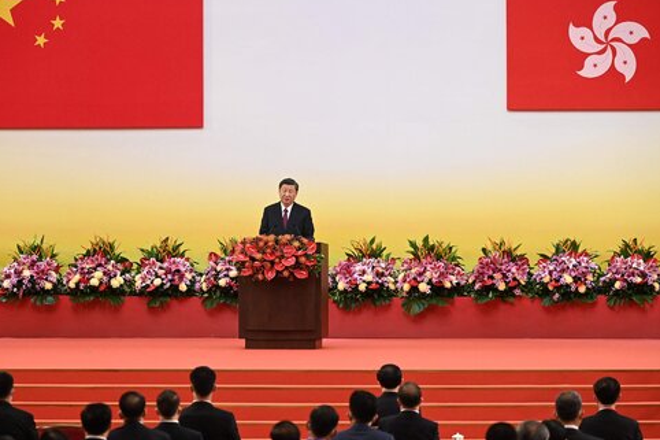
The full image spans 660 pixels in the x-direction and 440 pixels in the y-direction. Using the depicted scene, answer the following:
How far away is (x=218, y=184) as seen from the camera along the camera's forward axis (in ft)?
81.6

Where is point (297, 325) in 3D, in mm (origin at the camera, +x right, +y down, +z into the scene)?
(-274, 899, 19341)

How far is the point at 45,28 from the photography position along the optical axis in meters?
24.8

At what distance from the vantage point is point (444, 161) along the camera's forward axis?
2469 cm

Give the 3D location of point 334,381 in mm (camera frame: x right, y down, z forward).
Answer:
(35, 1173, 16466)

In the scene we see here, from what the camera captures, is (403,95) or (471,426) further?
(403,95)

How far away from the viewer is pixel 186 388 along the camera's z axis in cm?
1648

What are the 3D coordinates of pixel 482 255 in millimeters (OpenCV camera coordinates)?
(1642, 383, 24407)

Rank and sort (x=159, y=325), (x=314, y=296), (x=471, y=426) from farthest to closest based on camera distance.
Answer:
(x=159, y=325), (x=314, y=296), (x=471, y=426)

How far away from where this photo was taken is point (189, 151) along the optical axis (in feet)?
81.5

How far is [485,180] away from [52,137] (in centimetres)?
477

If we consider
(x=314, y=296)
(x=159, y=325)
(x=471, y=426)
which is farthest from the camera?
(x=159, y=325)

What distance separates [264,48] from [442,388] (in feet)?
30.3

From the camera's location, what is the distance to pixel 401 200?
24.7 metres

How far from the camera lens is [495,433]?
28.4ft

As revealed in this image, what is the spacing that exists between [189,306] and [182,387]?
6.83 m

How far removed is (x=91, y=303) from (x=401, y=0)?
479 cm

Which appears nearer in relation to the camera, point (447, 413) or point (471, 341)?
point (447, 413)

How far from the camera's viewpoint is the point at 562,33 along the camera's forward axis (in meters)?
24.4

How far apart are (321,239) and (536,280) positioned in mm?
2755

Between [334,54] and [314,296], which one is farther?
[334,54]

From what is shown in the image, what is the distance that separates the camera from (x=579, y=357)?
1876cm

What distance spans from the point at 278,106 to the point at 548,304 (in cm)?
392
